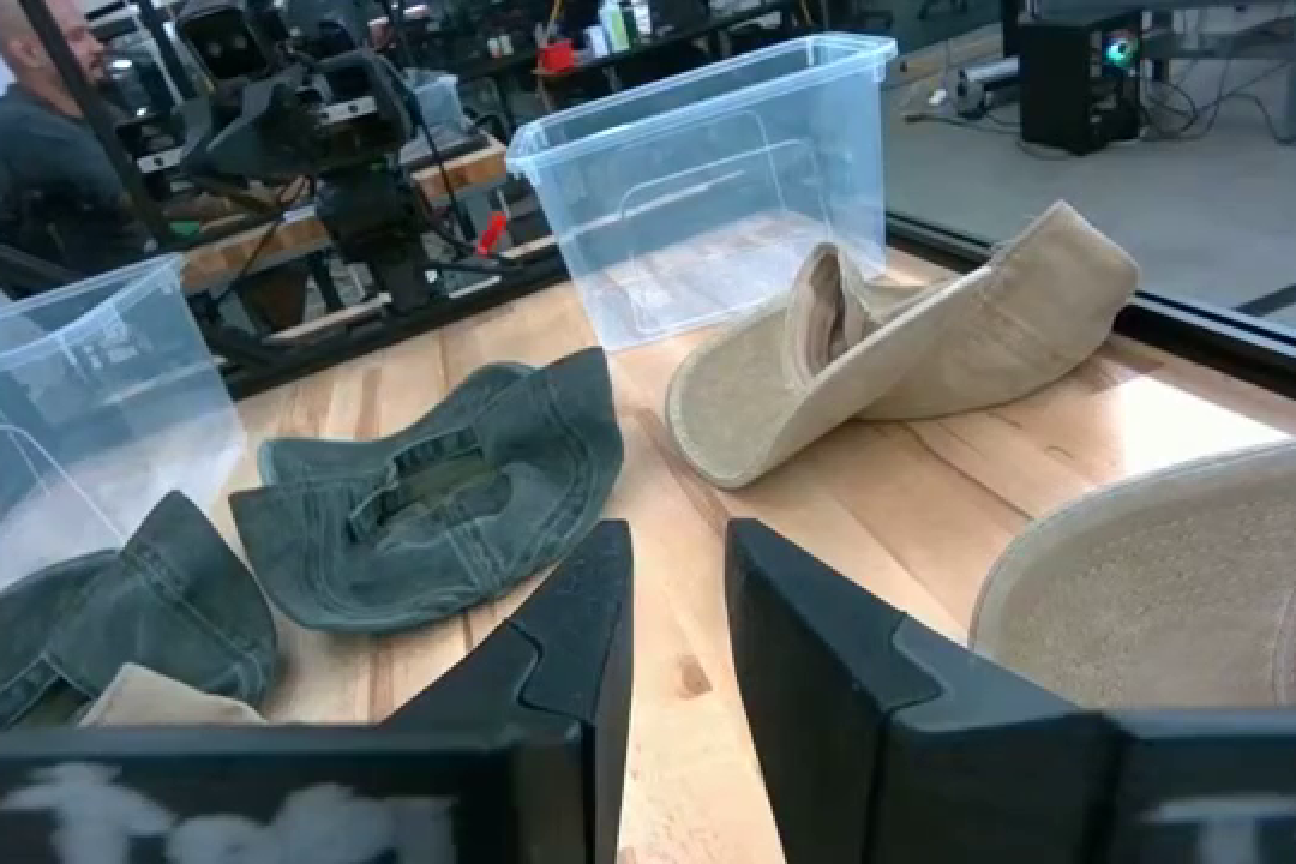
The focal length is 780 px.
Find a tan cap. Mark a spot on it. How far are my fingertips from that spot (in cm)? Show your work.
Where the fingertips would meet: at (691, 563), depth ≈ 10.9 cm
Tan cap: at (886, 351), depth ≈ 33.0 cm
Forward = object depth - fingertip depth = 33.0 - 10.9 = 22.1 cm
Right of the fingertips ≈ 10.4 cm
Down from the fingertips ≈ -5.2 cm
Total distance = √(forward² + right² + down²) = √(22.1² + 10.4² + (-5.2)²) = 25.0 cm
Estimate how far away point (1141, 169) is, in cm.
287.9
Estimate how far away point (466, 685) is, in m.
0.06
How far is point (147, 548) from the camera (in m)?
0.36
